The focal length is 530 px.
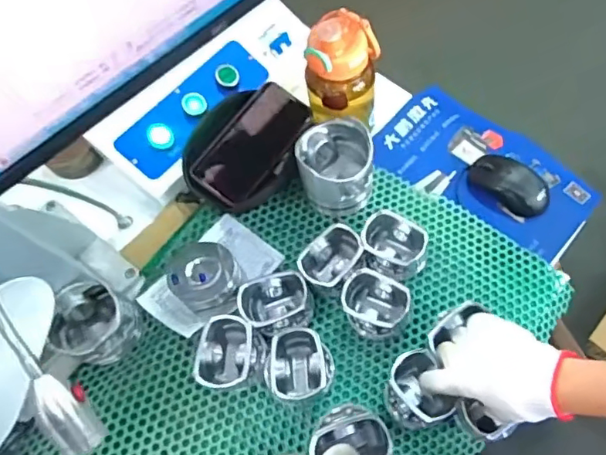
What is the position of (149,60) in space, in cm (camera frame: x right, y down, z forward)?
(-12.5, -14.1, 50.9)

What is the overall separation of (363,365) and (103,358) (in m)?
0.298

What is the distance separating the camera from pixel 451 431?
54.9 centimetres

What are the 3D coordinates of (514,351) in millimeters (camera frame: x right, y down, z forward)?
(202, 118, 464)

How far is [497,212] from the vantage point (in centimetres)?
65.9

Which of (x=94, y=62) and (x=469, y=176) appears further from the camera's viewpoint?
(x=469, y=176)

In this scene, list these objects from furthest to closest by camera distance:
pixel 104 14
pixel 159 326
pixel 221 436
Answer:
1. pixel 159 326
2. pixel 221 436
3. pixel 104 14

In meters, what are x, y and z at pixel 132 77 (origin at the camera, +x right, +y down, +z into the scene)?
(-0.138, -0.125, 0.506)

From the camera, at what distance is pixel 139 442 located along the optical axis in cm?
59.3

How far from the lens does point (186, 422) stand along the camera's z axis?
1.943 feet

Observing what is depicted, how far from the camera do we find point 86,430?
15.71 inches

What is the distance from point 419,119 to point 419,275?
0.245 metres

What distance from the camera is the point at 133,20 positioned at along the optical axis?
486 millimetres

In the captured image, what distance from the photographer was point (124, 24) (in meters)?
0.483

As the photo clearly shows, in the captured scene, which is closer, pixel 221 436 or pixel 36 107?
pixel 36 107

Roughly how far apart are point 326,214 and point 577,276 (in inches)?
31.46

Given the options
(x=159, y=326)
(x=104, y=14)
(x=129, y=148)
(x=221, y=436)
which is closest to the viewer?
(x=104, y=14)

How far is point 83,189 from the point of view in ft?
2.548

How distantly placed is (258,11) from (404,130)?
9.96 inches

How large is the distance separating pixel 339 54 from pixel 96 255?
15.26 inches

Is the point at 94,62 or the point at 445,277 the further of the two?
the point at 445,277

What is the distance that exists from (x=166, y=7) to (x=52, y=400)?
12.82 inches

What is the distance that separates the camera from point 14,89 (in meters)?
0.452
